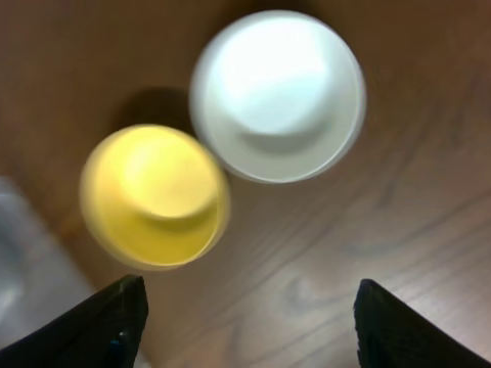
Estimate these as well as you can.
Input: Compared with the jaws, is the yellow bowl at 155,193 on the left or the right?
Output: Pretty sure it's left.
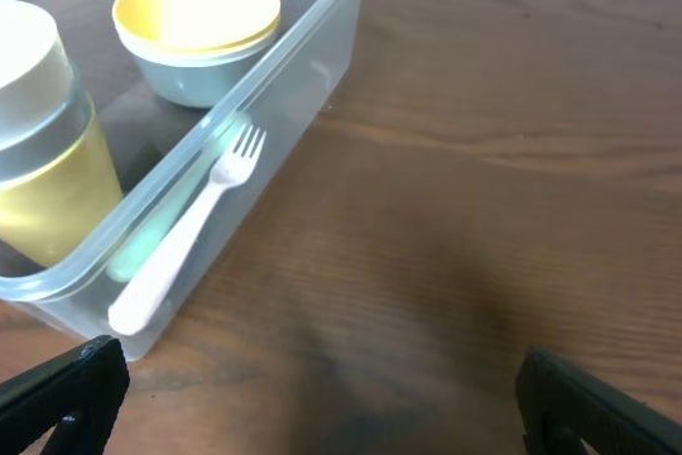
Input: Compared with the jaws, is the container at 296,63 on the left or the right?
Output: Pretty sure it's left.
